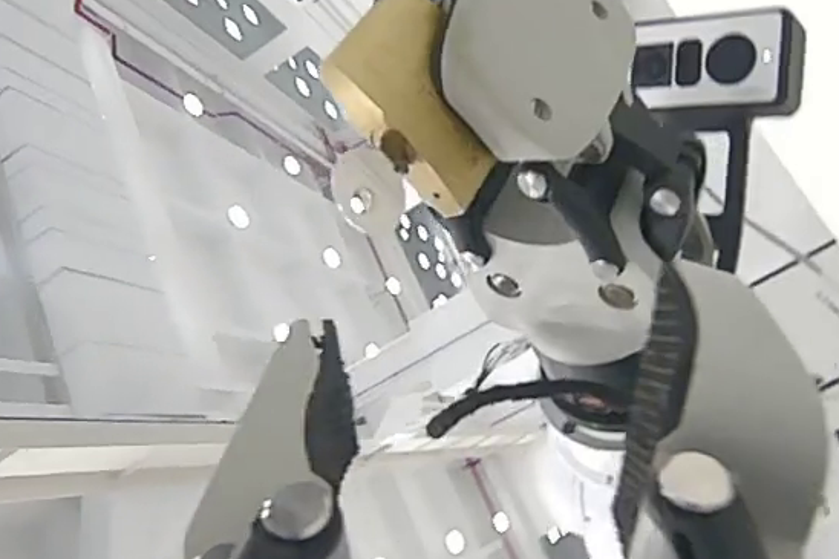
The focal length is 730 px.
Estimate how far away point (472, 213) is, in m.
0.22
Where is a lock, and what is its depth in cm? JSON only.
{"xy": [395, 89], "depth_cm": 16.0}
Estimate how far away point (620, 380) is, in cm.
24.5
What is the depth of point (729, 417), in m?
0.10
